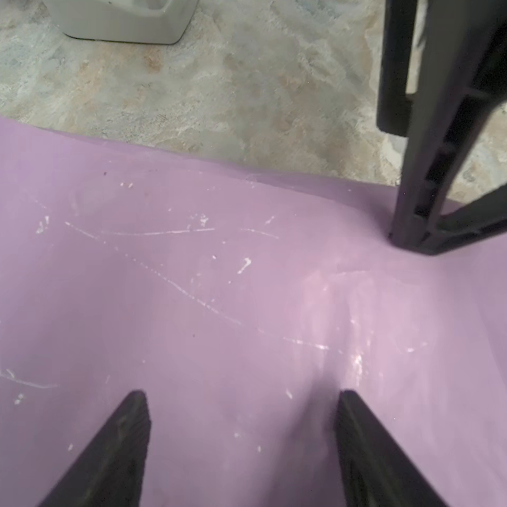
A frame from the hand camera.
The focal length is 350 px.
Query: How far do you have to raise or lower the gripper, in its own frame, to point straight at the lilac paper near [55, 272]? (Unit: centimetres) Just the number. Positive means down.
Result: -0.5
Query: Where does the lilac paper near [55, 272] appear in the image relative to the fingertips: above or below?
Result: above
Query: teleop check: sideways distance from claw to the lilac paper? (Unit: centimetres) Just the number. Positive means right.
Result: -7.2
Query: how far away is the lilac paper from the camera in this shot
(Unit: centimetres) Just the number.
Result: 13.7
